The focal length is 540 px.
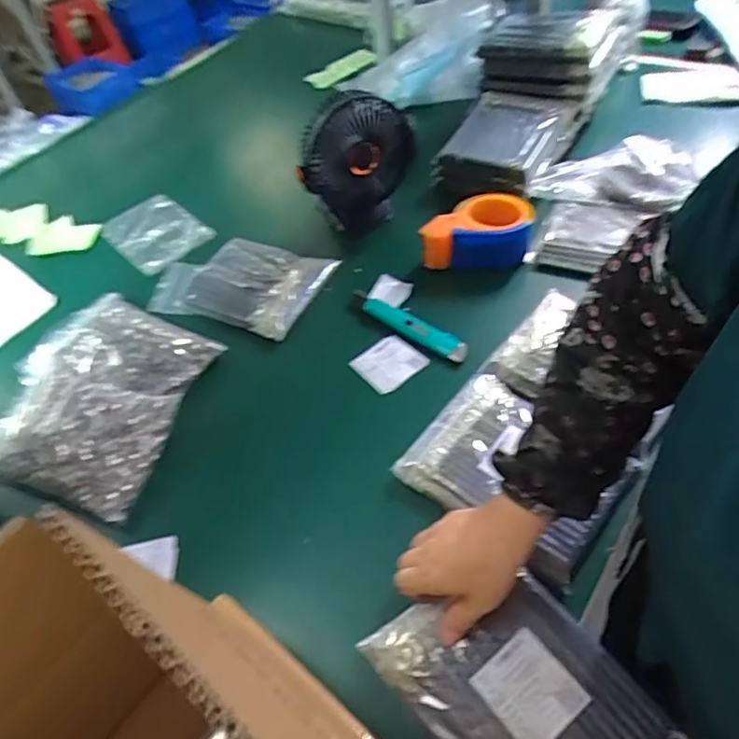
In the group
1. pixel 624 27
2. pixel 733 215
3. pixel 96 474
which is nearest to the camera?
pixel 733 215

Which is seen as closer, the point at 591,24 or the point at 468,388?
the point at 468,388

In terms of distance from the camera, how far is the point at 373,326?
68.4cm

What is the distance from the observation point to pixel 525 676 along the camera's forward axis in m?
0.409

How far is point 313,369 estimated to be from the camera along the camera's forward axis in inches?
25.91

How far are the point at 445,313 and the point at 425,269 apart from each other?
0.096 metres

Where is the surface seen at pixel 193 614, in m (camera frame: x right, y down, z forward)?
(-0.093, 0.130, 0.288)

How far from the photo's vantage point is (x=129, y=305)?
751 mm

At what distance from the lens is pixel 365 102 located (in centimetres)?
68.0

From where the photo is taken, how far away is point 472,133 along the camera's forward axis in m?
0.839

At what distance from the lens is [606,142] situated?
43.70 inches

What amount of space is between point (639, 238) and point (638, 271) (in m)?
0.032

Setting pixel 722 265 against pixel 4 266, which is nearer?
pixel 722 265

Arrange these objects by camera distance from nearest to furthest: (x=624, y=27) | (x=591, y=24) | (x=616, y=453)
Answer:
1. (x=616, y=453)
2. (x=591, y=24)
3. (x=624, y=27)

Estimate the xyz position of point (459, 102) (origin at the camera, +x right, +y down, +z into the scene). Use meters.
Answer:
(0.165, -0.489, 0.995)

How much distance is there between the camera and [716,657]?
29.9 cm

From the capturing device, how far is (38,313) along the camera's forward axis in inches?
31.88

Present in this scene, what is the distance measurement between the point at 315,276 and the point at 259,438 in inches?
9.25

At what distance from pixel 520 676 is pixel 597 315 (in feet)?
0.897

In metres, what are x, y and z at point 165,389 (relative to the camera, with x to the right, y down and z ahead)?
(-0.243, 0.024, 0.650)

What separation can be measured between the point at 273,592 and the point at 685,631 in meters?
0.424

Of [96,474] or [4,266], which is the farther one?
[4,266]

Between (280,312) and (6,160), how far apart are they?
1.150 metres
